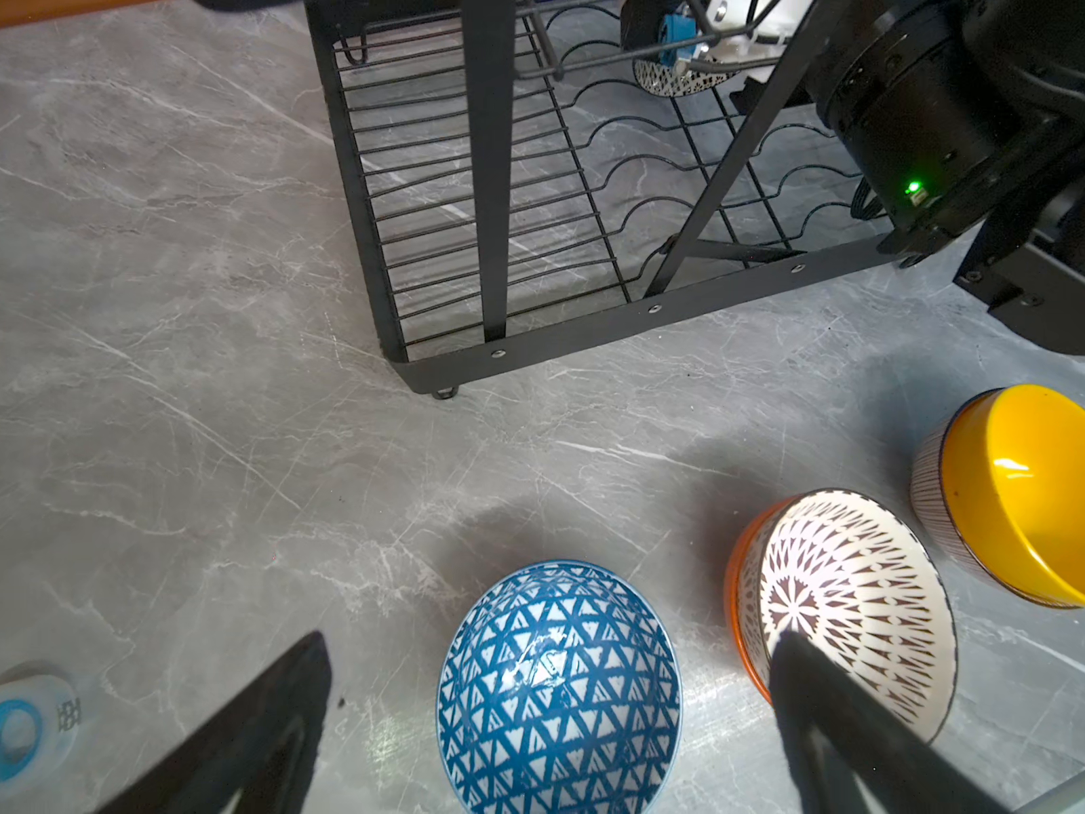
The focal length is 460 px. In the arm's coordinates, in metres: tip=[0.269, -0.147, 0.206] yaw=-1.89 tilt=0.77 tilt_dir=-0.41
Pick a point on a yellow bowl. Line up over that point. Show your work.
Yellow bowl: at (1046, 501)
Going straight down, the gripper lands at: (531, 591)
Gap right in the image ≈ 0.310 m
Gap up in the image ≈ 0.046 m
Image right, in the arm's axes = (cos(yaw), sin(yaw)) = (cos(-1.89), sin(-1.89)) = (-0.314, -0.949)
Image up, in the arm's axes = (-sin(yaw), cos(yaw)) = (0.949, -0.314)
Move = gap right · image right + gap up · image up = 0.310 · (-0.314, -0.949) + 0.046 · (0.949, -0.314) = (-0.054, -0.309) m
New position = tip + move = (0.269, -0.147) + (-0.054, -0.309) = (0.215, -0.456) m
Length of the move = √((-0.054)² + (-0.309)²) = 0.314 m
Lined up before the move (within 0.02 m)? 0.314 ≥ 0.02, so no
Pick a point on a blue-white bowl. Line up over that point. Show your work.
Blue-white bowl: at (558, 682)
Going straight down, the gripper lands at: (531, 591)
Gap right in the image ≈ 0.016 m
Gap up in the image ≈ -0.046 m
Image right, in the arm's axes = (cos(yaw), sin(yaw)) = (cos(-1.89), sin(-1.89)) = (-0.314, -0.949)
Image up, in the arm's axes = (-sin(yaw), cos(yaw)) = (0.949, -0.314)
Move = gap right · image right + gap up · image up = 0.016 · (-0.314, -0.949) + (-0.046) · (0.949, -0.314) = (-0.049, -0.001) m
New position = tip + move = (0.269, -0.147) + (-0.049, -0.001) = (0.220, -0.148) m
Length of the move = √((-0.049)² + (-0.001)²) = 0.049 m
Lined up before the move (within 0.02 m)? 0.049 ≥ 0.02, so no
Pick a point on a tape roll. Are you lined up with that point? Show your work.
Tape roll: at (15, 733)
Going straight down, the gripper lands at: (531, 591)
Gap right in the image ≈ -0.264 m
Gap up in the image ≈ -0.064 m
Image right, in the arm's axes = (cos(yaw), sin(yaw)) = (cos(-1.89), sin(-1.89)) = (-0.314, -0.949)
Image up, in the arm's axes = (-sin(yaw), cos(yaw)) = (0.949, -0.314)
Move = gap right · image right + gap up · image up = -0.264 · (-0.314, -0.949) + (-0.064) · (0.949, -0.314) = (0.022, 0.271) m
New position = tip + move = (0.269, -0.147) + (0.022, 0.271) = (0.291, 0.124) m
Length of the move = √(0.022² + 0.271²) = 0.272 m
Lined up (within 0.02 m)? 0.272 ≥ 0.02, so no
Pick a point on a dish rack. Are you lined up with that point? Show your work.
Dish rack: at (540, 188)
Going straight down, the gripper lands at: (531, 591)
Gap right in the image ≈ 0.004 m
Gap up in the image ≈ 0.267 m
Image right, in the arm's axes = (cos(yaw), sin(yaw)) = (cos(-1.89), sin(-1.89)) = (-0.314, -0.949)
Image up, in the arm's axes = (-sin(yaw), cos(yaw)) = (0.949, -0.314)
Move = gap right · image right + gap up · image up = 0.004 · (-0.314, -0.949) + 0.267 · (0.949, -0.314) = (0.252, -0.088) m
New position = tip + move = (0.269, -0.147) + (0.252, -0.088) = (0.521, -0.235) m
Length of the move = √(0.252² + (-0.088)²) = 0.267 m
Lined up (within 0.02 m)? 0.267 ≥ 0.02, so no
